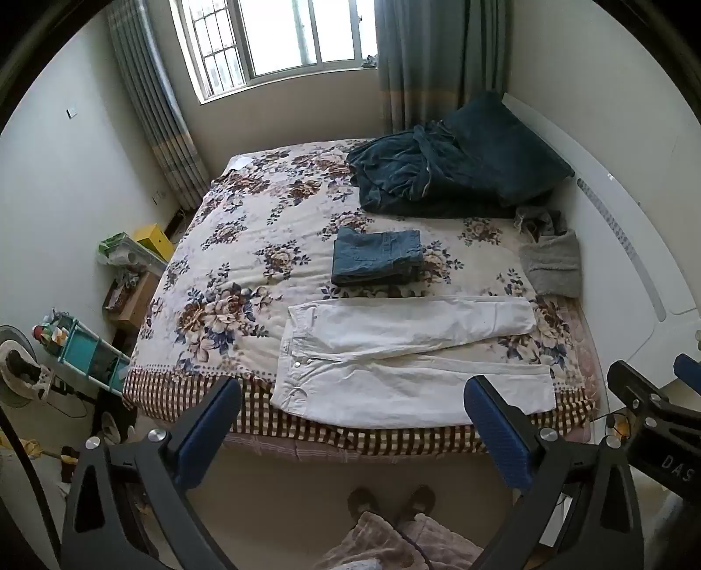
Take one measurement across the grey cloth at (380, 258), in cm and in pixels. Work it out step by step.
Real size: about 29.6 cm
Edge pixels: (333, 256), (422, 260)
Apparent size = sqrt((422 - 333)^2 + (260 - 256)^2) = 89 px
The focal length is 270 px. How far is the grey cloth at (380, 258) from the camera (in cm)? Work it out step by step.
Depth = focal length * real size / apparent size = 270 * 29.6 / 89 = 89.8 cm
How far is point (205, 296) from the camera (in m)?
0.95
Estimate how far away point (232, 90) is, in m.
1.48
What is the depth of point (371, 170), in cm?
122.7
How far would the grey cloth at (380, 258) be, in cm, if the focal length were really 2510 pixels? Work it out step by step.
Depth = focal length * real size / apparent size = 2510 * 29.6 / 89 = 834.8 cm
